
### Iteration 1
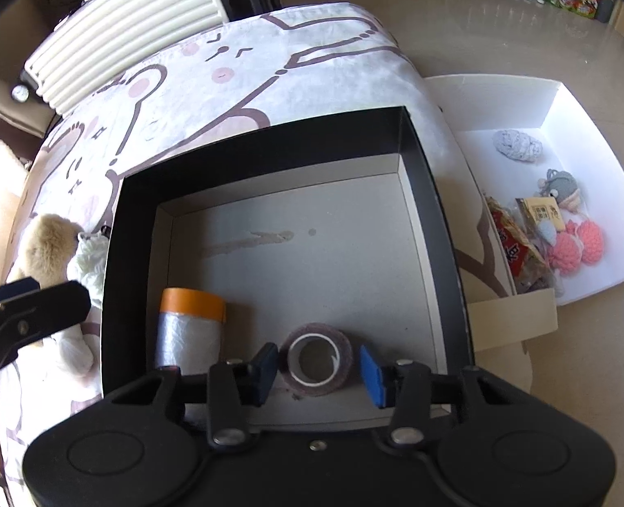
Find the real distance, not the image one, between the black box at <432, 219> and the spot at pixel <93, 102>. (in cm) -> The distance is about 60.9 cm.
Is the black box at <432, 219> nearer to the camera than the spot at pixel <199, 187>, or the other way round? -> Closer: the black box at <432, 219>
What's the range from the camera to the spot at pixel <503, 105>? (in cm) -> Looks like 36.5 cm.

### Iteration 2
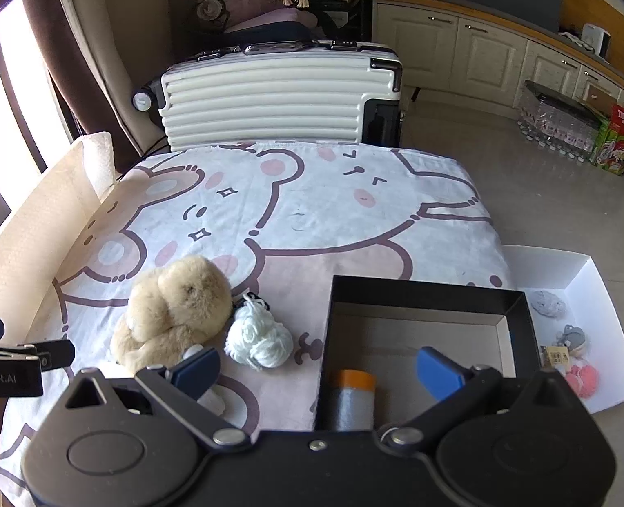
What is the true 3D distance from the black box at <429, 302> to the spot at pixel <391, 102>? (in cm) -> About 39.2 cm apart.
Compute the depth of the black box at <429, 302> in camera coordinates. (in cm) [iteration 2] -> 28.6 cm.
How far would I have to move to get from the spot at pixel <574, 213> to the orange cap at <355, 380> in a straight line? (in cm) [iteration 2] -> Best guess: 98.9 cm.

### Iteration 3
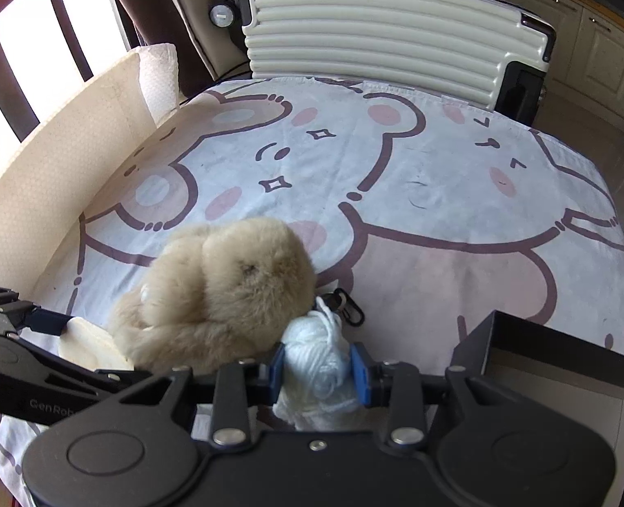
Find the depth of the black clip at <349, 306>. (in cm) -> 22.5 cm or so.

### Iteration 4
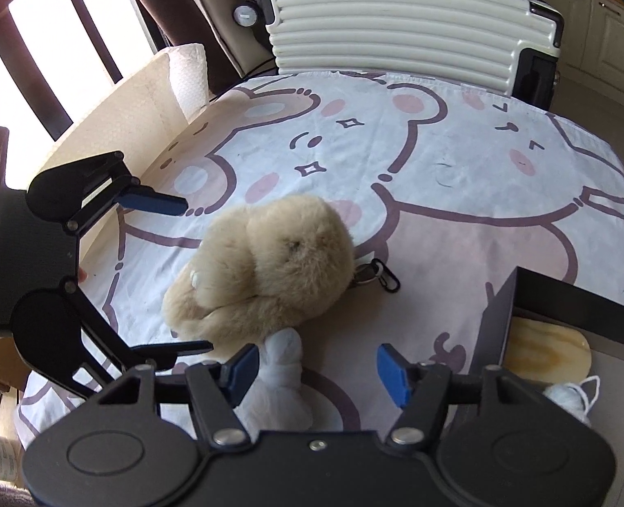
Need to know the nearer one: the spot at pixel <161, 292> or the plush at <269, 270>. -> The nearer one is the plush at <269, 270>.
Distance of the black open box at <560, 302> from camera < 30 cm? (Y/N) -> Y.
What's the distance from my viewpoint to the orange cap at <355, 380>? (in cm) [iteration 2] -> Around 23.6 cm.
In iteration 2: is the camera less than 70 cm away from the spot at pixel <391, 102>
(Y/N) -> Y.
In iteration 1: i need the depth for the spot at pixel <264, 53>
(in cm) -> It's about 32.8 cm away.
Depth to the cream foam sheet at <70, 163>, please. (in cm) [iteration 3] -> Estimated at 30.9 cm.
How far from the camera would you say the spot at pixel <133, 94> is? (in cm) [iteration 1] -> 37.5 cm.
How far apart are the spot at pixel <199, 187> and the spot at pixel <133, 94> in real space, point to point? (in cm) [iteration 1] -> Estimated: 32.8 cm.
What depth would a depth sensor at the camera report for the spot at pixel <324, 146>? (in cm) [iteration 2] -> Roughly 55.3 cm.
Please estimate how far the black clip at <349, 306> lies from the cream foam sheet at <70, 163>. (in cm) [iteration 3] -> Estimated: 41.1 cm.
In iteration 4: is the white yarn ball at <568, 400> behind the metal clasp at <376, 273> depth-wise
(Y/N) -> N.
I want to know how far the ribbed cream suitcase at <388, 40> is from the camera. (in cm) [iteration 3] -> Close to 35.4 cm.
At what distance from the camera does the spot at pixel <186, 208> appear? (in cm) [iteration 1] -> Roughly 23.5 cm.
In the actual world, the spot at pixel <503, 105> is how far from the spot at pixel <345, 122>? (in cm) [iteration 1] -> roughly 36.8 cm
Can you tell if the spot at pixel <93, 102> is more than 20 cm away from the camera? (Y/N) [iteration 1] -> Y.
